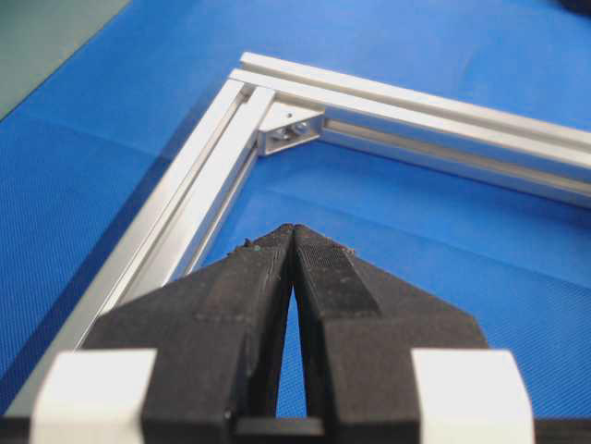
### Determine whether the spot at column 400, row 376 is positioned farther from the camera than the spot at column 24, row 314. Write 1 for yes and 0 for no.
0

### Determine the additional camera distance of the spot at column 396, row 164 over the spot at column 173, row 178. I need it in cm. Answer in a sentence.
Relative to the spot at column 173, row 178, the spot at column 396, row 164 is further back by 5.7 cm.

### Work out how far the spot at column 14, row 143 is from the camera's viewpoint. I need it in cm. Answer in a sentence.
The distance between the lens and the spot at column 14, row 143 is 32.8 cm.

